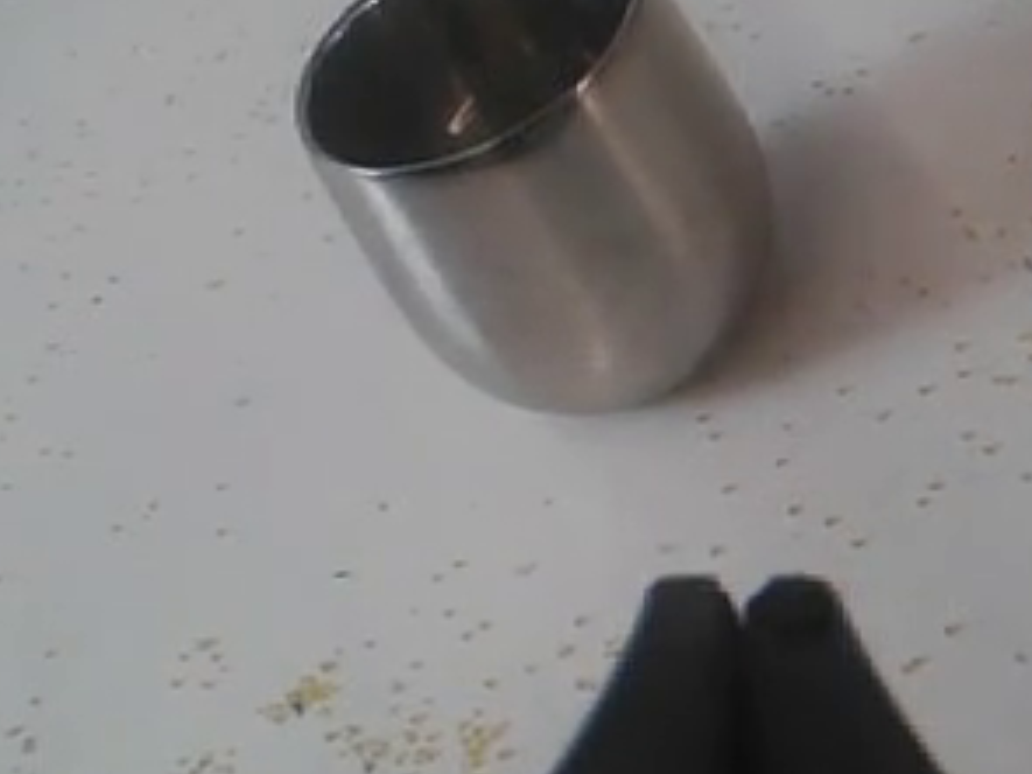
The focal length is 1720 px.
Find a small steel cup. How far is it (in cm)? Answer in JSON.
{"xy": [536, 166], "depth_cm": 27.9}
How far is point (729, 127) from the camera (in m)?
0.31
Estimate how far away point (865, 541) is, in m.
0.29
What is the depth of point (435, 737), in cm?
29.3
